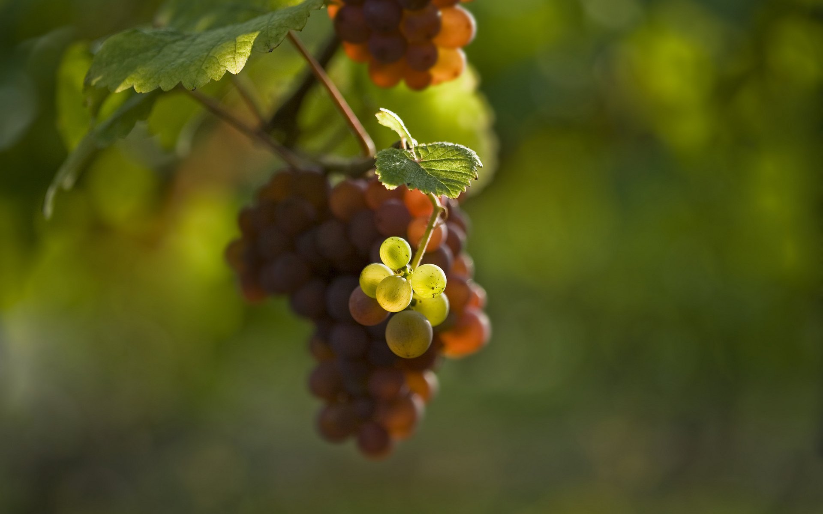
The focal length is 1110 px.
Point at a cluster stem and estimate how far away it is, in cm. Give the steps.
Location: (427, 230)
Edges: (413, 270), (438, 199)
Size in the image = √((438 - 413)² + (270 - 199)²) = 75 px
True size ≈ 2.3 cm
Distance from the camera = focal length · true size / size in the image = 1110 · 2.3 / 75 = 34.0 cm
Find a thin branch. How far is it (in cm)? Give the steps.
Location: (335, 96)
Edges: (290, 31), (373, 154)
Size in the image = √((373 - 290)² + (154 - 31)²) = 148 px
True size ≈ 5.0 cm
Distance from the camera = focal length · true size / size in the image = 1110 · 5.0 / 148 = 37.5 cm
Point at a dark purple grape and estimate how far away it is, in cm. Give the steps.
Location: (285, 274)
Edges: (260, 284), (308, 266)
Size in the image = √((308 - 260)² + (284 - 266)²) = 51 px
True size ≈ 1.9 cm
Distance from the camera = focal length · true size / size in the image = 1110 · 1.9 / 51 = 41.4 cm
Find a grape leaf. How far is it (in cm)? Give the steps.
Location: (95, 142)
Edges: (43, 213), (150, 93)
Size in the image = √((150 - 43)² + (213 - 93)²) = 161 px
True size ≈ 5.5 cm
Distance from the camera = focal length · true size / size in the image = 1110 · 5.5 / 161 = 37.9 cm
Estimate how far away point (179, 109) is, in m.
0.470
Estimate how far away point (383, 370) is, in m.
0.400
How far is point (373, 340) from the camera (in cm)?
39.3
